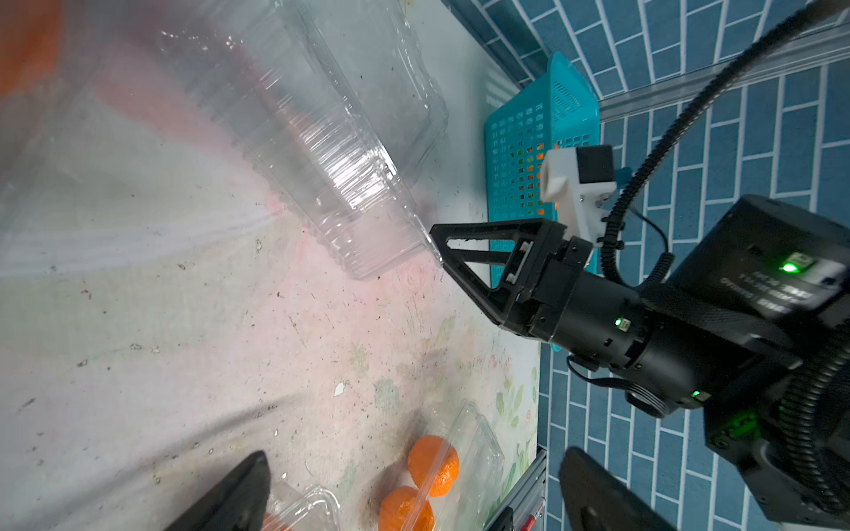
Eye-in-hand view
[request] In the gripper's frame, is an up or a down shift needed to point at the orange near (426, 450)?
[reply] down
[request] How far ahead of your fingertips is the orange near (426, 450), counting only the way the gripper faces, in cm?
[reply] 15.6 centimetres
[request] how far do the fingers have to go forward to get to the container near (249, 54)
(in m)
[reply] 0.187 metres
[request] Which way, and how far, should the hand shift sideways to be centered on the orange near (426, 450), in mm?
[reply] right 12 millimetres
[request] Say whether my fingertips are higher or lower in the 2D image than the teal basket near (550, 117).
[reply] lower
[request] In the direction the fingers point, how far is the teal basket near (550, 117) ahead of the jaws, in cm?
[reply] 34.4 centimetres
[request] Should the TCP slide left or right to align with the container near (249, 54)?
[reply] left
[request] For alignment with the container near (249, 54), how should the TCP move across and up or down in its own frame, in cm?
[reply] left 11.4 centimetres; up 12.8 centimetres
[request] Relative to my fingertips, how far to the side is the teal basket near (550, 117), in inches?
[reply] right 6.4 inches
